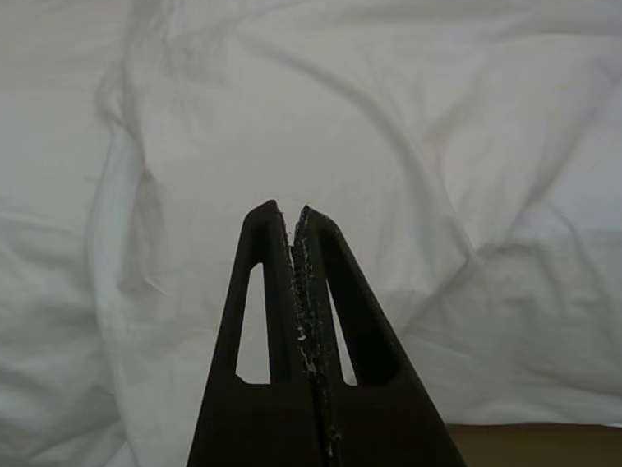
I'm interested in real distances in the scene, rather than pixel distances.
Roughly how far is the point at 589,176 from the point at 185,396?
1.205ft

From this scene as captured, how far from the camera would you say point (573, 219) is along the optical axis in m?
0.451

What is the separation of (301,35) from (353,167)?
12.7 centimetres

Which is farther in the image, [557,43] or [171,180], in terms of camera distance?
[557,43]

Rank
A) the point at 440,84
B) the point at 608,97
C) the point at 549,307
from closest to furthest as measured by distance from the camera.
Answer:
the point at 440,84 → the point at 549,307 → the point at 608,97

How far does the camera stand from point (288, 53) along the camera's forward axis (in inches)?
16.29

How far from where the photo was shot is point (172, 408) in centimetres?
33.2

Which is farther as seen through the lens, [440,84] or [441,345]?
[441,345]

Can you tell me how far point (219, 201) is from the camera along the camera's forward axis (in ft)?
1.166

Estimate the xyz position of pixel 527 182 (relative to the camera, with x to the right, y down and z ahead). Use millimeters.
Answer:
(161, -38, 423)

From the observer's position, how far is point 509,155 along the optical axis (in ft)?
1.394

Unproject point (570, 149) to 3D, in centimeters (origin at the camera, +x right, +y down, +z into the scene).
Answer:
(21.1, -6.9, 46.3)

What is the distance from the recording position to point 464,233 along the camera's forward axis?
399mm

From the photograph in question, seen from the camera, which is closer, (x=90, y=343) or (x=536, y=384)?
(x=90, y=343)

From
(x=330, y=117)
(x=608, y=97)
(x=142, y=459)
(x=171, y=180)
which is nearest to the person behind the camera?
(x=142, y=459)

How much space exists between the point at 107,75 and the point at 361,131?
0.289m

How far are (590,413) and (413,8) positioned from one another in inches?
17.34

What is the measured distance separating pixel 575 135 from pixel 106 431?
460 millimetres

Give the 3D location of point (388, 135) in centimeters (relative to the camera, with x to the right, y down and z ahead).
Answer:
(5.4, -7.0, 39.4)

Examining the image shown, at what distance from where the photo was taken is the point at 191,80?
404mm

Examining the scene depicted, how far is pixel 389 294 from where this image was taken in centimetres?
38.7

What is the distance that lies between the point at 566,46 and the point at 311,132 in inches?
11.25

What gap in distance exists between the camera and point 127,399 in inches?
13.03
